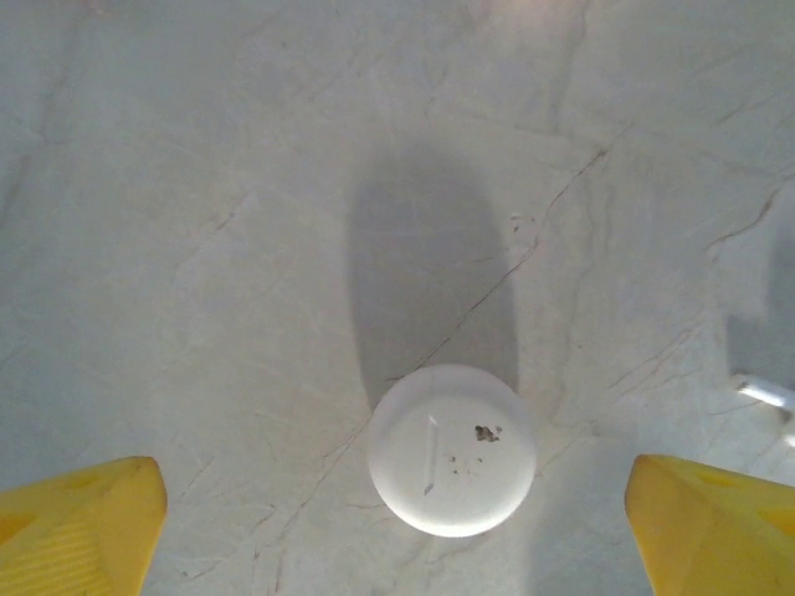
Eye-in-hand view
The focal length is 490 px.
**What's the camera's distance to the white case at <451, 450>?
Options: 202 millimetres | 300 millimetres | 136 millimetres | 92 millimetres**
136 millimetres

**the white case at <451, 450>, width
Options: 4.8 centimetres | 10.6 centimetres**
4.8 centimetres

